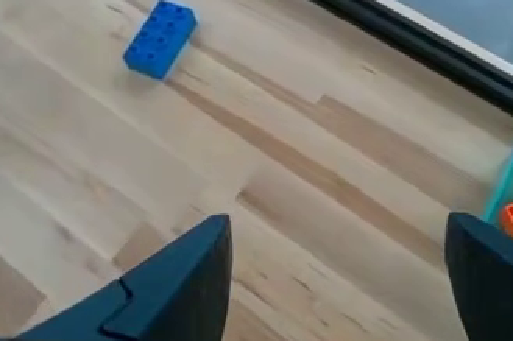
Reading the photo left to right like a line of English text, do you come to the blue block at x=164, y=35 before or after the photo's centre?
before
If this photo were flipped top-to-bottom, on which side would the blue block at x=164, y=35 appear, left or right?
left
